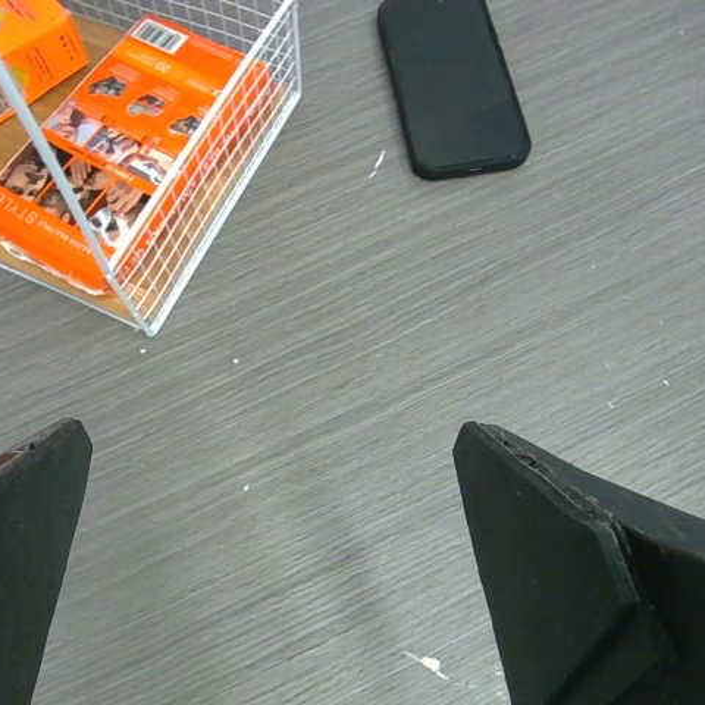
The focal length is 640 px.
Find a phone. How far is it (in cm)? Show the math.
Pixel: (464, 125)
Edge pixels: (395, 97), (507, 70)
Size in the image = √((507 - 395)² + (97 - 70)²) = 115 px
Actual size ≈ 7.7 cm
Distance from the camera = focal length × actual size / size in the image = 640 × 7.7 / 115 = 42.9 cm
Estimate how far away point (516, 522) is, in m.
0.113
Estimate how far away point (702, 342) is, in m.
0.357
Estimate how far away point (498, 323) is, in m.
0.368
